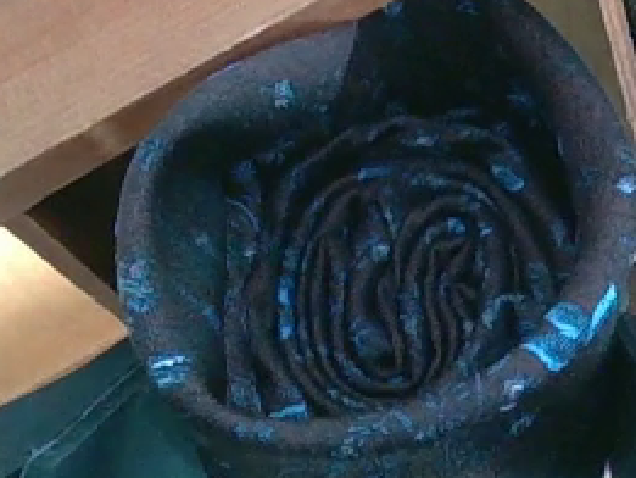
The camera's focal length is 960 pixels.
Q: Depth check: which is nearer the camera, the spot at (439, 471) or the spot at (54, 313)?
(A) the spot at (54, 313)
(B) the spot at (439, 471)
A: (B) the spot at (439, 471)
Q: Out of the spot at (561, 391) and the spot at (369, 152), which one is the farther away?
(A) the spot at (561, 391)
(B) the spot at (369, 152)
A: (B) the spot at (369, 152)
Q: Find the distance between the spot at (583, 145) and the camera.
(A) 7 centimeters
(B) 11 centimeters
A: (B) 11 centimeters
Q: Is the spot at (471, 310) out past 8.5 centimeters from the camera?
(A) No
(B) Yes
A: (B) Yes
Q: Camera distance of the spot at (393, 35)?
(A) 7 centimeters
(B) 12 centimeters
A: (B) 12 centimeters
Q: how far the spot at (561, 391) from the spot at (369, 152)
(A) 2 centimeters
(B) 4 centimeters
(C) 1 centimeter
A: (B) 4 centimeters
